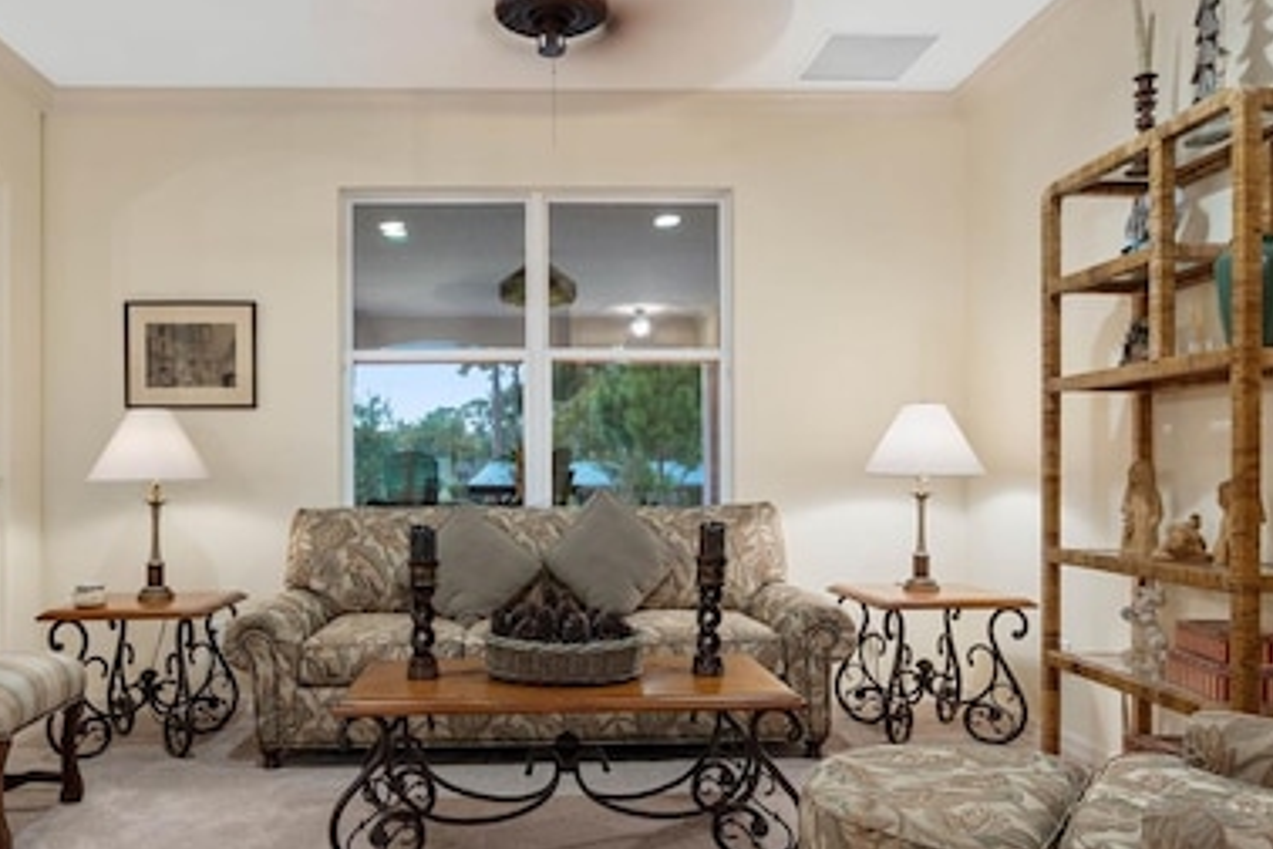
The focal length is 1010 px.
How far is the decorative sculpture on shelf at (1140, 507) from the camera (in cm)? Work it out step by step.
Endpoints: (1142, 458), (1140, 555)
Physical size ~ 29.3 cm
Apparent size = sqrt((1142 - 1140)**2 + (555 - 458)**2) = 97 px
Distance from the camera = focal length * physical size / apparent size = 1010 * 29.3 / 97 = 305.1 cm
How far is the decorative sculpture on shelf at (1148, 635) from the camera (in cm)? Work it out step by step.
Endpoints: (1140, 582), (1149, 677)
Physical size ~ 28.2 cm
Apparent size = sqrt((1149 - 1140)**2 + (677 - 582)**2) = 95 px
Distance from the camera = focal length * physical size / apparent size = 1010 * 28.2 / 95 = 299.8 cm
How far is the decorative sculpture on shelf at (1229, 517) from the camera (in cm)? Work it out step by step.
Endpoints: (1233, 480), (1227, 566)
Physical size ~ 21.4 cm
Apparent size = sqrt((1233 - 1227)**2 + (566 - 480)**2) = 86 px
Distance from the camera = focal length * physical size / apparent size = 1010 * 21.4 / 86 = 251.3 cm
